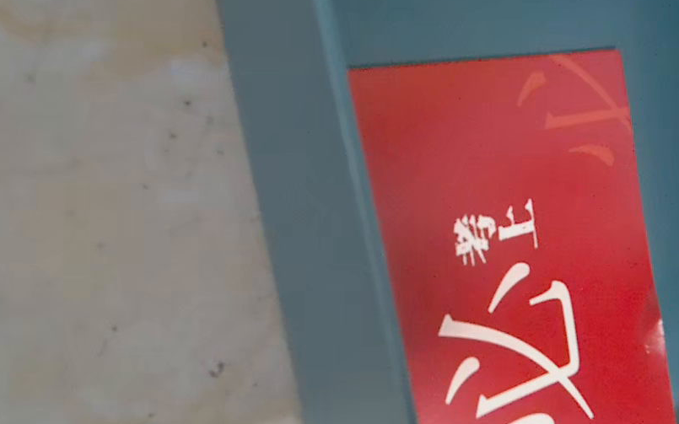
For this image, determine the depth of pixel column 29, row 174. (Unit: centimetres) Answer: 10.9 cm
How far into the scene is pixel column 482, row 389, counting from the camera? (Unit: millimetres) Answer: 125 mm
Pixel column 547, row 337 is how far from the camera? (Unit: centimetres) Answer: 13.1 cm
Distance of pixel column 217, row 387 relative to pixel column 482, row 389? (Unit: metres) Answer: 0.056 m
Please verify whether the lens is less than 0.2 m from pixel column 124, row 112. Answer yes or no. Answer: yes
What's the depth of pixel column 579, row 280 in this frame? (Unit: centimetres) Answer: 13.5 cm
